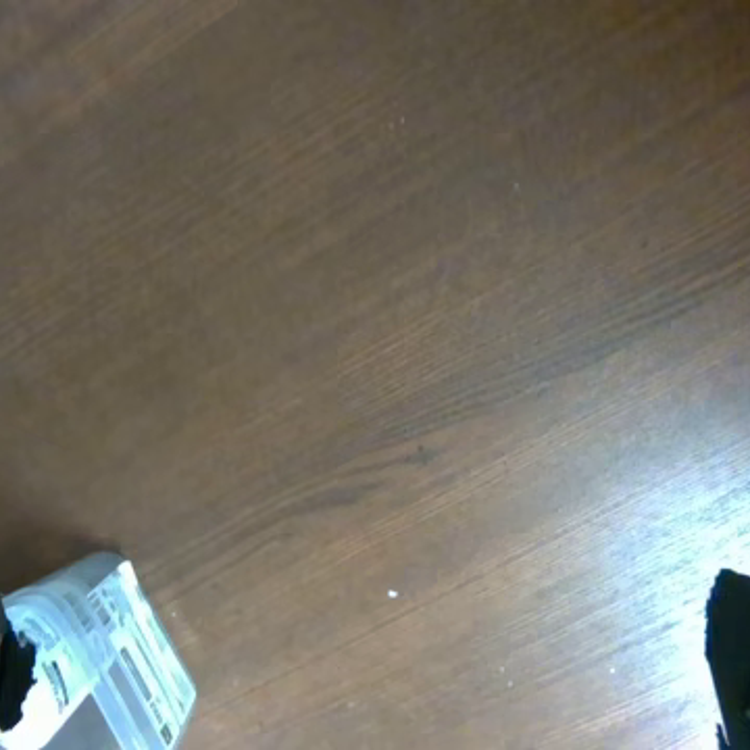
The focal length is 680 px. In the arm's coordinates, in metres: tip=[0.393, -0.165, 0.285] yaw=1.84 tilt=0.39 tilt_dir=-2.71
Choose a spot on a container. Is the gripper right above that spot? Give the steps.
Container: pixel (113, 694)
Where the gripper would land: (369, 409)
Gap right in the image ≈ -0.118 m
Gap up in the image ≈ -0.128 m
Image right, in the arm's axes = (cos(yaw), sin(yaw)) = (cos(1.84), sin(1.84)) = (-0.266, 0.964)
Image up, in the arm's axes = (-sin(yaw), cos(yaw)) = (-0.964, -0.266)
Move = gap right × image right + gap up × image up = -0.118 × (-0.266, 0.964) + (-0.128) × (-0.964, -0.266) = (0.155, -0.080) m
New position = tip + move = (0.393, -0.165) + (0.155, -0.080) = (0.548, -0.245) m
Distance to move = √(0.155² + (-0.080)²) = 0.174 m
Lined up (within 0.02 m)? 0.174 ≥ 0.02, so no
